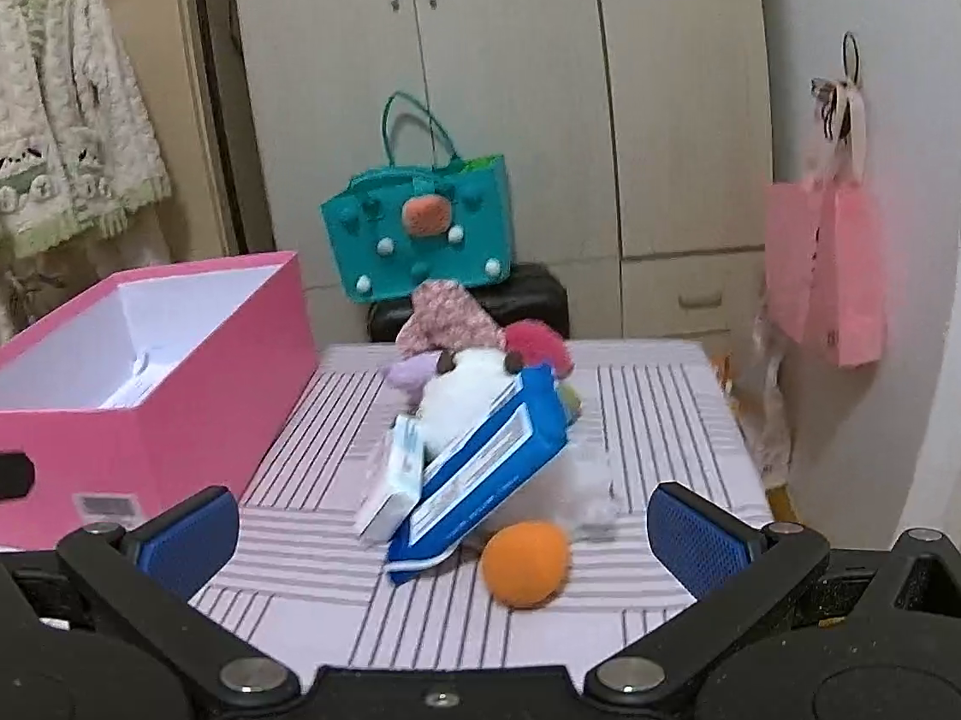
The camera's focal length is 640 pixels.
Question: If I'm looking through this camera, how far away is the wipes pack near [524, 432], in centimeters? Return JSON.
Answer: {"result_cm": 29.3}

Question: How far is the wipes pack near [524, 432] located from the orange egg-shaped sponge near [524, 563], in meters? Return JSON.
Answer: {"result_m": 0.061}

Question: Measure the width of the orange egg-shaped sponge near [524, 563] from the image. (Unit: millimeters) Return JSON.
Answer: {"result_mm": 42}

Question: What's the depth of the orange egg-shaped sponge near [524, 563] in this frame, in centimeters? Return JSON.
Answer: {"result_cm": 27.9}

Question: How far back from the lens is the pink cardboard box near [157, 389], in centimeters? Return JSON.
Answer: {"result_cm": 30.7}

